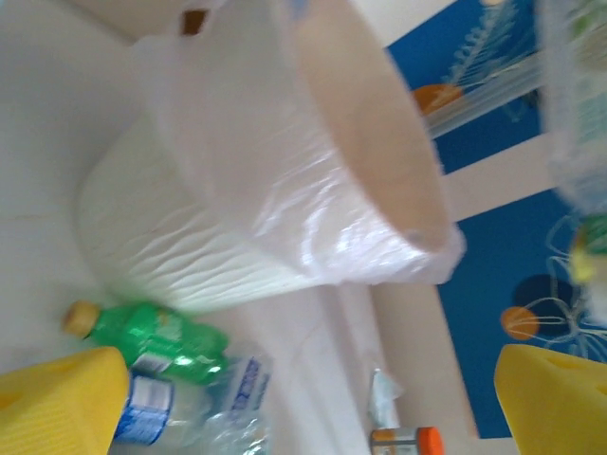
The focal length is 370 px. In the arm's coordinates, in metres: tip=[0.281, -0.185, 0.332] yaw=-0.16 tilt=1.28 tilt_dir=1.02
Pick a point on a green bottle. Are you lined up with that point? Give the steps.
Green bottle: pixel (158, 341)
Spot straight below the gripper: left of the image
Error right in the image ~ 0.101 m
Error up in the image ~ 0.091 m
Image right, in the arm's axes = (cos(yaw), sin(yaw)) = (cos(-0.16), sin(-0.16)) = (0.987, -0.159)
Image up, in the arm's axes = (-sin(yaw), cos(yaw)) = (0.159, 0.987)
Move = error right * image right + error up * image up = 0.101 * (0.987, -0.159) + 0.091 * (0.159, 0.987) = (0.114, 0.074) m
Goal = tip + move = (0.281, -0.185) + (0.114, 0.074) = (0.395, -0.111) m
Length of the move = sqrt(0.114**2 + 0.074**2) = 0.136 m
Lined up (within 0.02 m)? 0.136 >= 0.02, so no
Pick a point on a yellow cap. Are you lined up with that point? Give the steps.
Yellow cap: pixel (81, 318)
Spot straight below the gripper: left of the image
Error right in the image ~ 0.035 m
Error up in the image ~ 0.097 m
Image right, in the arm's axes = (cos(yaw), sin(yaw)) = (cos(-0.16), sin(-0.16)) = (0.987, -0.159)
Image up, in the arm's axes = (-sin(yaw), cos(yaw)) = (0.159, 0.987)
Move = error right * image right + error up * image up = 0.035 * (0.987, -0.159) + 0.097 * (0.159, 0.987) = (0.050, 0.090) m
Goal = tip + move = (0.281, -0.185) + (0.050, 0.090) = (0.331, -0.095) m
Length of the move = sqrt(0.050**2 + 0.090**2) = 0.103 m
Lined up (within 0.02 m)? 0.103 >= 0.02, so no
